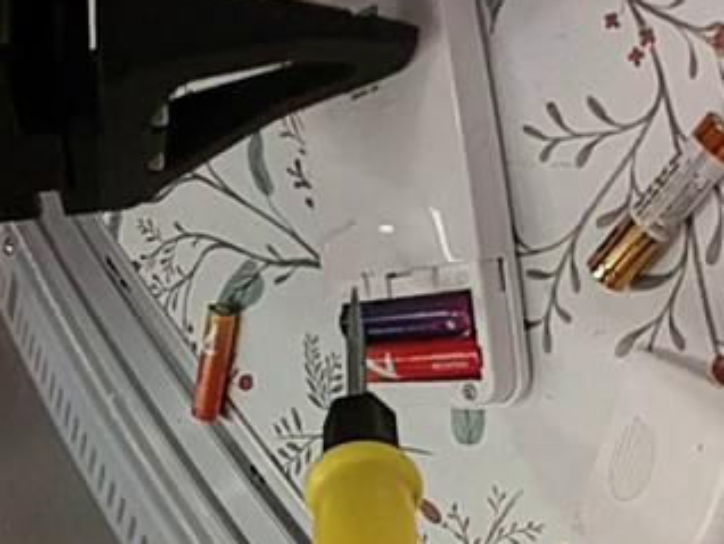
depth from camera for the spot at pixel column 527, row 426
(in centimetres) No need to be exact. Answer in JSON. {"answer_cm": 19}
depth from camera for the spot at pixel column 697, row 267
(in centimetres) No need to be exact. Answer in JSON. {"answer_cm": 15}
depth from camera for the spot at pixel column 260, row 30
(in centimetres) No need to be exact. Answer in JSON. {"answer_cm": 15}
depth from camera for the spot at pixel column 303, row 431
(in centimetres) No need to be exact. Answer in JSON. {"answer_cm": 25}
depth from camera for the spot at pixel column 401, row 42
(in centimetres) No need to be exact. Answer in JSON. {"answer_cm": 17}
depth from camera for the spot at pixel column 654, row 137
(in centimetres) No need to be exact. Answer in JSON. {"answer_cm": 16}
